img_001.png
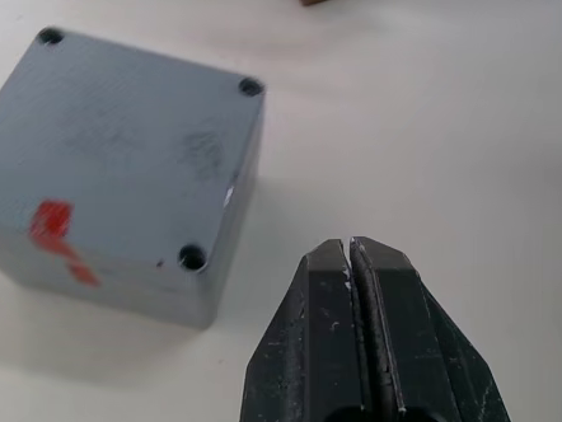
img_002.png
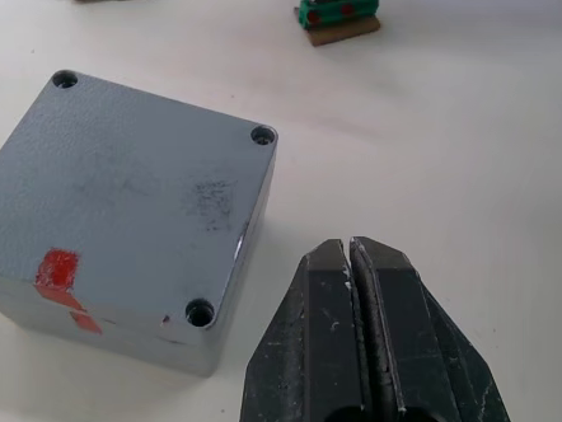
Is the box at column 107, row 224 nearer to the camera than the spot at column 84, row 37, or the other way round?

the box at column 107, row 224

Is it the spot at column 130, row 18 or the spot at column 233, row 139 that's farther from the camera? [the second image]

the spot at column 130, row 18

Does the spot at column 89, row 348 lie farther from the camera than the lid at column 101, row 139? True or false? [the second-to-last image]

true

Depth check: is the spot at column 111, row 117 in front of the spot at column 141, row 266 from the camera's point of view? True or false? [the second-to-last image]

false

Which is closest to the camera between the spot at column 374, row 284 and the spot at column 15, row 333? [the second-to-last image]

the spot at column 374, row 284

